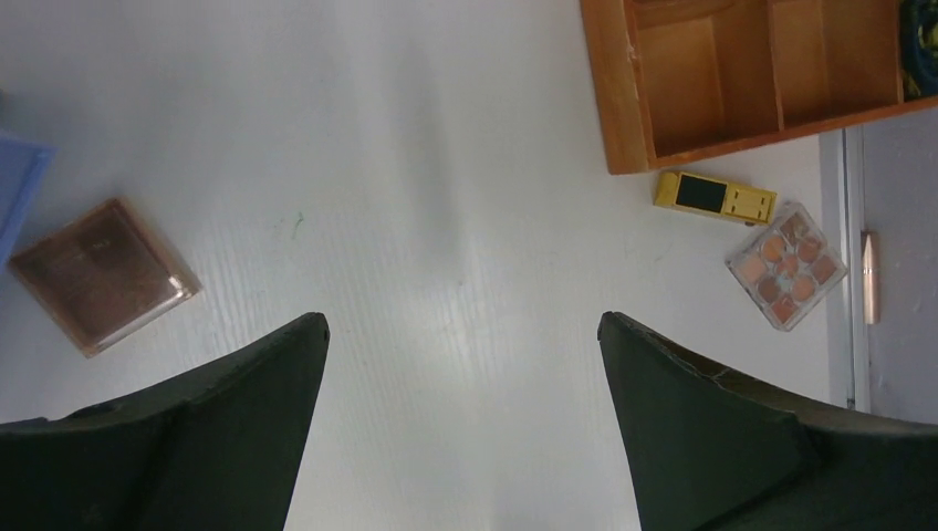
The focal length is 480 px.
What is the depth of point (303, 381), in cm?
12.7
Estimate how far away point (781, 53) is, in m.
0.319
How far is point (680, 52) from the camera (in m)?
0.302
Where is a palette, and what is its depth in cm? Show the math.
Location: (787, 266)
Edges: (753, 301), (822, 234)
Span in pixels = sqrt((822 - 753)**2 + (301 - 234)**2) = 96 px
Physical span ~ 7.2 cm
Depth = focal length * physical span / span in pixels = 480 * 7.2 / 96 = 36.0 cm
